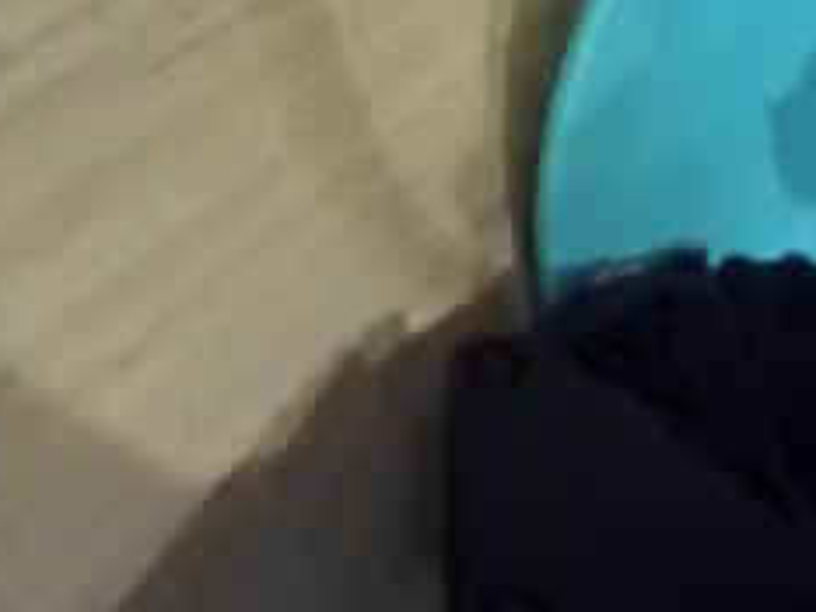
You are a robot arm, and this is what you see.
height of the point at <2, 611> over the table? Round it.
0.00 meters

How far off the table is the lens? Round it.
0.10 meters

